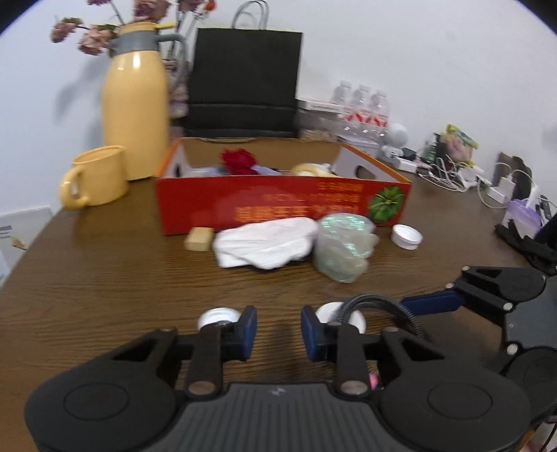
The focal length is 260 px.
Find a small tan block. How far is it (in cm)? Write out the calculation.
Position in the image: (200, 237)
Edge pixels: (185, 238), (212, 239)
Span in pixels = √((212 - 185)² + (239 - 238)²) = 27 px
Real span ≈ 2.9 cm
Depth = focal length × real span / span in pixels = 260 × 2.9 / 27 = 27.9 cm
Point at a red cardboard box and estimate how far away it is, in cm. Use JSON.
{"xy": [219, 203], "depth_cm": 27.3}
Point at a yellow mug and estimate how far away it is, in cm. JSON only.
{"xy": [97, 173], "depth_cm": 31.0}
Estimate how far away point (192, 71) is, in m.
0.464
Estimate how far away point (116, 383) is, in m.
0.053
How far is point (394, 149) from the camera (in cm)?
73.2
